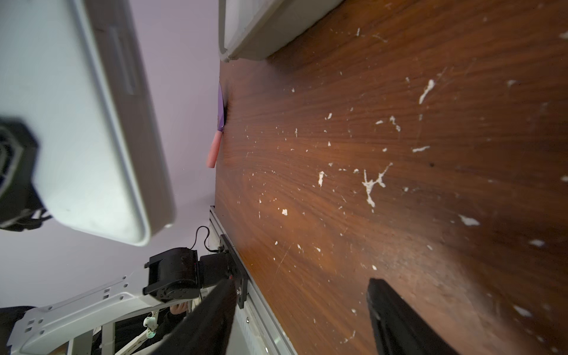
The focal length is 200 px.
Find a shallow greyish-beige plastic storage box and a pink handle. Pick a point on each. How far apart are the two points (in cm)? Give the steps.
Shallow greyish-beige plastic storage box: pixel (259, 25), depth: about 18.9 cm
Pink handle: pixel (214, 152), depth: about 56.3 cm
Difference across the image: about 19.7 cm
Depth difference = 56.3 - 18.9 = 37.4 cm
Distance = sqrt(difference across the image^2 + depth difference^2) = sqrt(19.7^2 + 37.4^2) = 42.3 cm
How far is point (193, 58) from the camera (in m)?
0.62
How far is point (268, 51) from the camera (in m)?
0.26
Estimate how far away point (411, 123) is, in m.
0.12
